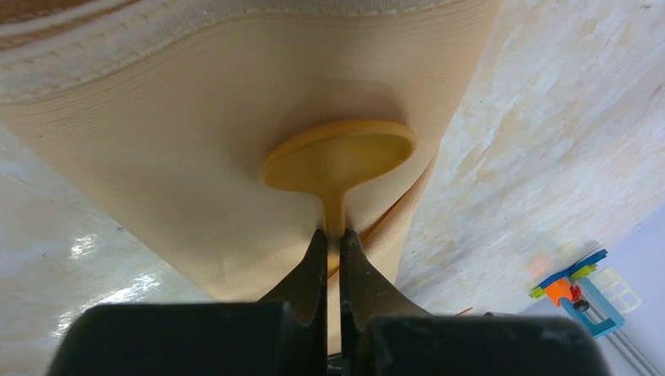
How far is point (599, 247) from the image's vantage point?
2.196 feet

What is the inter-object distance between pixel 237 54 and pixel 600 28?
0.147 m

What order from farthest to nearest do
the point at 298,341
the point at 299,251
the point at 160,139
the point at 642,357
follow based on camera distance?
1. the point at 642,357
2. the point at 299,251
3. the point at 160,139
4. the point at 298,341

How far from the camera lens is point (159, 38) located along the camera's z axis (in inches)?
2.96

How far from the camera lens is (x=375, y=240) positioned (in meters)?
0.194

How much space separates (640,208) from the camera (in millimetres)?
527

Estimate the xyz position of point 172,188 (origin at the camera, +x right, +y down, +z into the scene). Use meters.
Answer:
(-0.047, 0.000, 0.108)

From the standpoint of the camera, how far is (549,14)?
4.97 inches

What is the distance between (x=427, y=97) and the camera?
126mm

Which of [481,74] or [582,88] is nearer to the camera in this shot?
[481,74]

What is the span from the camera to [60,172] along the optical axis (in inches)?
3.56

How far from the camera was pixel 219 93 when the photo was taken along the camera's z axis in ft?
0.300

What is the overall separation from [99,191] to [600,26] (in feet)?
0.621

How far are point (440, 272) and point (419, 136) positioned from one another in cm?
20.1

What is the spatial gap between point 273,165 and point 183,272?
65 millimetres

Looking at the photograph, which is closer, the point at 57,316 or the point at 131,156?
the point at 131,156

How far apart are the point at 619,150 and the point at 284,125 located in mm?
291

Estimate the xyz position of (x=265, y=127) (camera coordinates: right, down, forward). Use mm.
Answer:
(-20, -18, 107)

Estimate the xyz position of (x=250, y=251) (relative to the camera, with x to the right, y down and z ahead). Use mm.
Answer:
(-34, 27, 152)

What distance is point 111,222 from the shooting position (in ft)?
0.360

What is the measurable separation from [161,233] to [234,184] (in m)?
0.031

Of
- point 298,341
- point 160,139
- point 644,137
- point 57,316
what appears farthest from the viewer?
point 644,137
